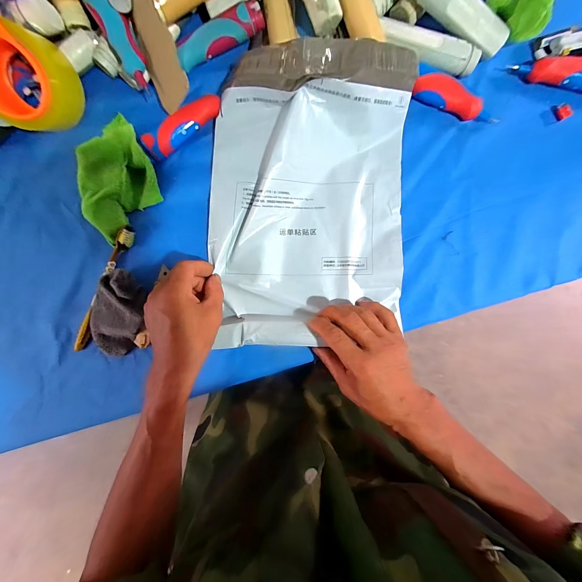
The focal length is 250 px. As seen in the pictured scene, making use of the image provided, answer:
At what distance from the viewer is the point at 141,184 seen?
1.126 ft

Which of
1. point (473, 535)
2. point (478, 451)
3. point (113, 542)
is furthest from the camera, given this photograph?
point (478, 451)

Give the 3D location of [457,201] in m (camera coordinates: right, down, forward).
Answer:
(0.224, -0.121, 0.343)

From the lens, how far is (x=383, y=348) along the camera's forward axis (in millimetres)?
274

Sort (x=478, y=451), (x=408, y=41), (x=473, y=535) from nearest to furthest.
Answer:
(x=473, y=535)
(x=478, y=451)
(x=408, y=41)

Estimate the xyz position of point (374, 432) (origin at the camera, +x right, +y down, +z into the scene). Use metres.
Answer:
(0.121, 0.204, 0.368)

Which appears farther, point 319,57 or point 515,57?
point 515,57

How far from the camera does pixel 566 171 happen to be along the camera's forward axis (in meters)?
0.336

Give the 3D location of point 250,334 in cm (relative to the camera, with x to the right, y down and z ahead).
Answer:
(-5.1, 5.4, 31.6)

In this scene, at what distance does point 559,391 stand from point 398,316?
1.042 m

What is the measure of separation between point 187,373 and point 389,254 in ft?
0.917

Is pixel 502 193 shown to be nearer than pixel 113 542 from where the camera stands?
No

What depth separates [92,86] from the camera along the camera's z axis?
0.344m

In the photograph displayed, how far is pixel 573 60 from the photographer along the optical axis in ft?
1.045

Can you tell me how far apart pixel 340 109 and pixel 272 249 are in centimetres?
18.5

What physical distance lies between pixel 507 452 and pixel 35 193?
1.424m

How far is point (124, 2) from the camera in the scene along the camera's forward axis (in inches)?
11.33

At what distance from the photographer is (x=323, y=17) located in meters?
0.293

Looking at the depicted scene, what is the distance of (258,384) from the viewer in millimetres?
440

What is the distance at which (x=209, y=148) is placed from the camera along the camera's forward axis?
342 millimetres

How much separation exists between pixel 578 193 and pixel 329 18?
15.20 inches

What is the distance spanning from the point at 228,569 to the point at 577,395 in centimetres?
128.2

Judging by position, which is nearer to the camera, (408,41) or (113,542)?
(113,542)
